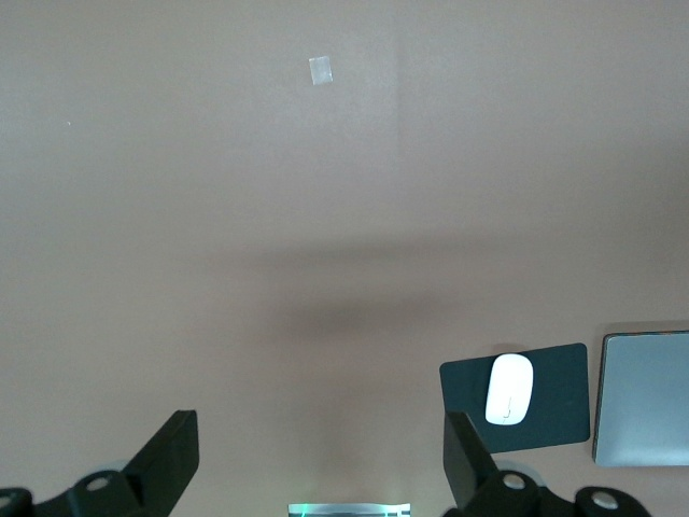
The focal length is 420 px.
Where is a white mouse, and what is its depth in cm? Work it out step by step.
Position in the image: (508, 389)
Endpoints: (489, 386), (531, 392)
Size in the image = sqrt((531 - 489)**2 + (392 - 386)**2) = 42 px
Real size ~ 5.8 cm
Depth = focal length * real size / size in the image = 420 * 5.8 / 42 = 58.0 cm
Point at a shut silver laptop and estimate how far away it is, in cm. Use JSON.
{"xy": [647, 400], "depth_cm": 58.8}
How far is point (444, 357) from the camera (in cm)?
59.2
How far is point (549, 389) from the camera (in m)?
0.596
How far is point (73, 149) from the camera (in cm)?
53.7
